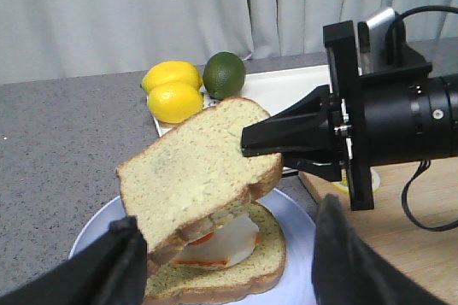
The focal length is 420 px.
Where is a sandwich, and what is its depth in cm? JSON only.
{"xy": [190, 189], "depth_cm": 31.7}
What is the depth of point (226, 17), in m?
0.742
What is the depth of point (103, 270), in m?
0.088
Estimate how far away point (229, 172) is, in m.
0.313
